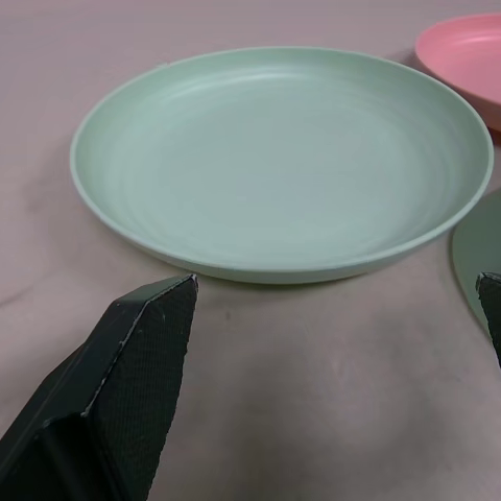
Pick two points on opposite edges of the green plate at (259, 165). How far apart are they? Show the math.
Real span ≈ 17.4 cm
Endpoints: (71, 165), (491, 165)
Span in the image = 491 - 71 = 420 px
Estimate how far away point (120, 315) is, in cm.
7.4
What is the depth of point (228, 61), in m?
0.256
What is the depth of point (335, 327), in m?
0.147
